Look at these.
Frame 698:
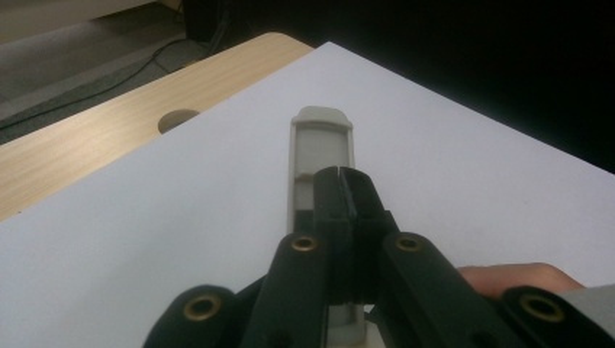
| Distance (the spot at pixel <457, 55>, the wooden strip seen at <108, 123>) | 546 millimeters |
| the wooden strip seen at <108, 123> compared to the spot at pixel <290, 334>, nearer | The spot at pixel <290, 334> |
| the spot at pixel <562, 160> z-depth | 363 millimeters |
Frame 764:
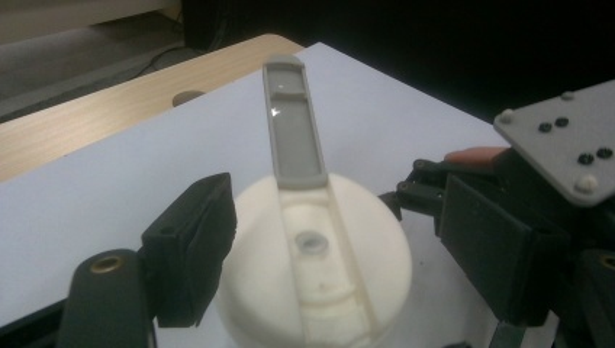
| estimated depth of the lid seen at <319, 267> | 121 millimeters |
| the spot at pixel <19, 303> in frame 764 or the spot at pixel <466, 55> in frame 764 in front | The spot at pixel <19, 303> in frame 764 |
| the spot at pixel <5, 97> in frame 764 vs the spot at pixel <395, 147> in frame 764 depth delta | 906 millimeters |
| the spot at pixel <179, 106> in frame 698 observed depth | 366 millimeters |
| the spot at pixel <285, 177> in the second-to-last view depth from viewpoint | 289 millimeters |
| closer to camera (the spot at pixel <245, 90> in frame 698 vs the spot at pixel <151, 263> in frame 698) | The spot at pixel <151, 263> in frame 698 |
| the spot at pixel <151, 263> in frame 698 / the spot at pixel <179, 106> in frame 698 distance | 207 millimeters |
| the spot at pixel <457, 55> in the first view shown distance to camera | 550 millimeters |
